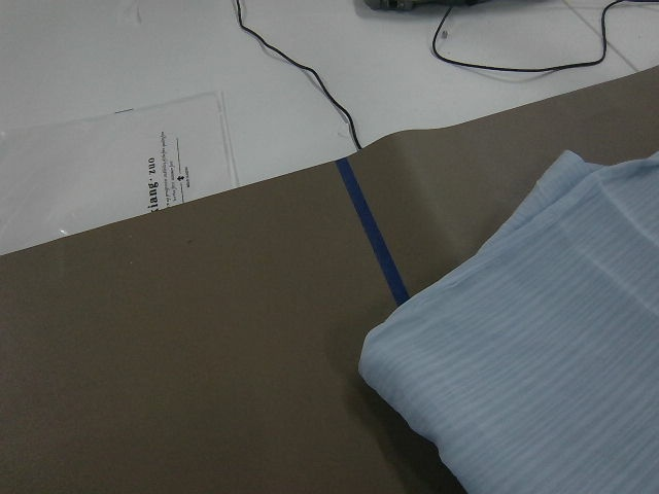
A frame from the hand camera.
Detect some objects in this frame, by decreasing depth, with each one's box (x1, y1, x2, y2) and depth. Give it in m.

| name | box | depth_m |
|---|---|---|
| clear plastic bag | [0, 94, 237, 254] | 0.546 |
| light blue folded cloth | [359, 152, 659, 494] | 0.294 |

